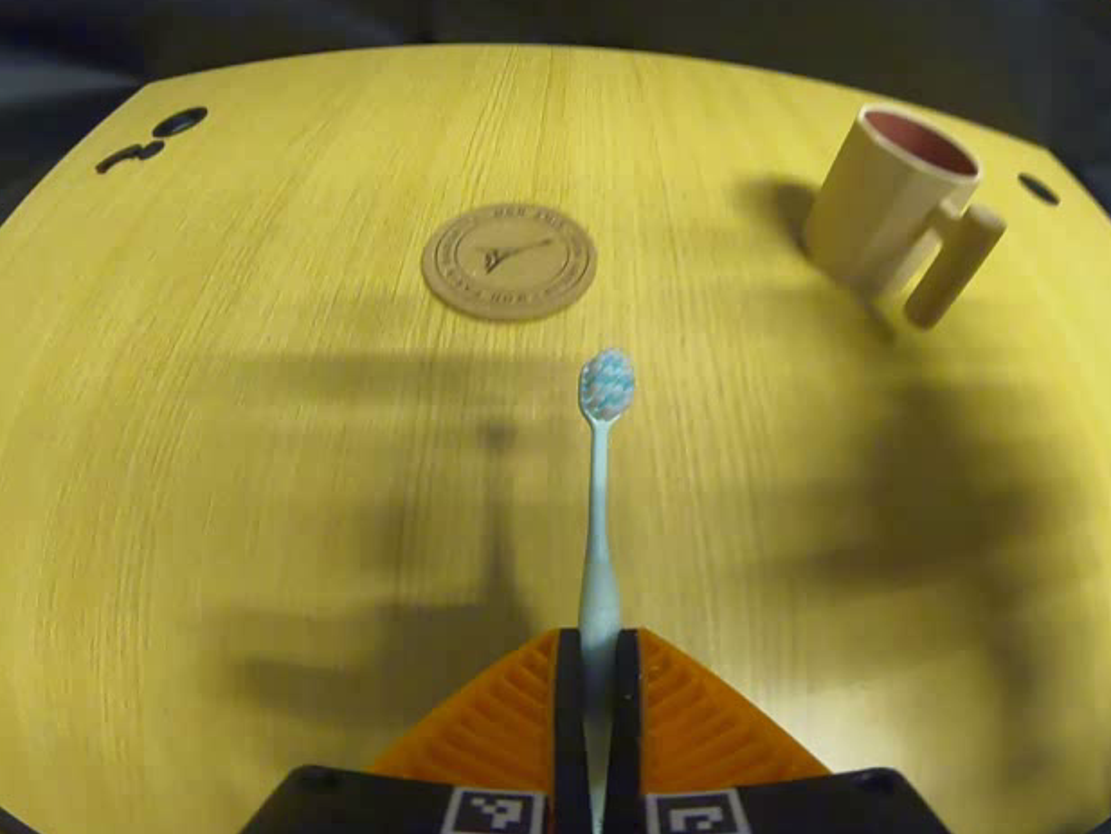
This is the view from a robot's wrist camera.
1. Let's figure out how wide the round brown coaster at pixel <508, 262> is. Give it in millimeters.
Probably around 91 millimeters.
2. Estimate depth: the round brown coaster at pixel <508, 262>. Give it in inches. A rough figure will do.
About 11 inches from the camera.
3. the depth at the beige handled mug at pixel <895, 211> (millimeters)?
Approximately 254 millimeters.
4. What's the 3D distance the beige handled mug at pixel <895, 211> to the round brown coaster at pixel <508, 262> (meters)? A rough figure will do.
That's roughly 0.20 meters.
